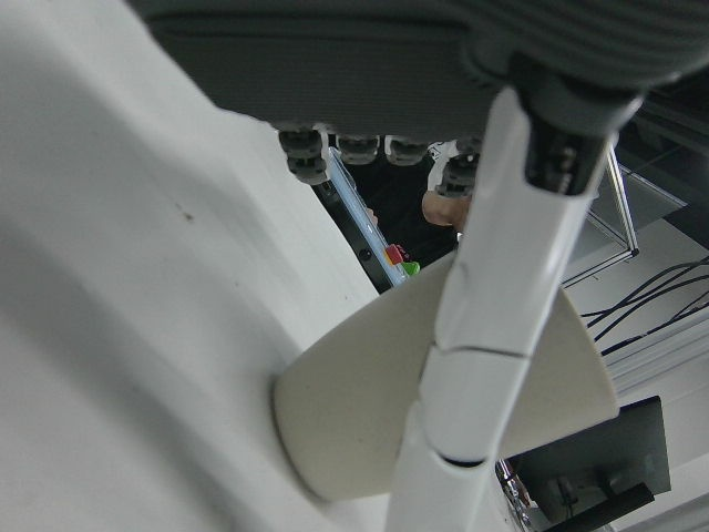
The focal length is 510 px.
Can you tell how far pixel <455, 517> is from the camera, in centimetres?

Somewhere near 10.7 cm.

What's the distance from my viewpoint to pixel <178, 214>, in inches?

Depth: 7.7 in.

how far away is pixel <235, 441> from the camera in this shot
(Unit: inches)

I'd estimate 6.0 in.

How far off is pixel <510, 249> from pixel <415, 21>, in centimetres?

Around 3.6 cm, point to point.

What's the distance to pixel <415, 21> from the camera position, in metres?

Maybe 0.071 m.

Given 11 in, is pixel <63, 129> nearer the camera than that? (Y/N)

Y

